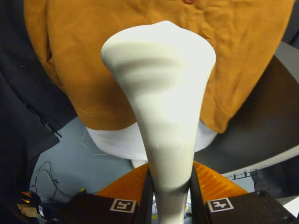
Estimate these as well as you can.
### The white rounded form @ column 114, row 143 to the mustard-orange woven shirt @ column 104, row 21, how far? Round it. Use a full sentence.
The Euclidean distance from the white rounded form @ column 114, row 143 to the mustard-orange woven shirt @ column 104, row 21 measures 0.29 m.

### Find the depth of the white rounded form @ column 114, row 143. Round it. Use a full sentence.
The range from the camera to the white rounded form @ column 114, row 143 is 0.35 m.

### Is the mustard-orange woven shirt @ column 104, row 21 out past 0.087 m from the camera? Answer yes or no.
yes

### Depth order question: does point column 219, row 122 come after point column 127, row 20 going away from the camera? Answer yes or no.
yes

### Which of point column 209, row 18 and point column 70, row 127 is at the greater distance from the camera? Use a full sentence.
Given point column 209, row 18 and point column 70, row 127, the farther one from the lens is point column 70, row 127.

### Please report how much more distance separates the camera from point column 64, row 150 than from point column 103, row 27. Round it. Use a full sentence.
Along the depth axis, point column 64, row 150 lies beyond point column 103, row 27 by 0.97 m.

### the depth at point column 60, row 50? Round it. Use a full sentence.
In camera coordinates, point column 60, row 50 has a depth of 0.16 m.

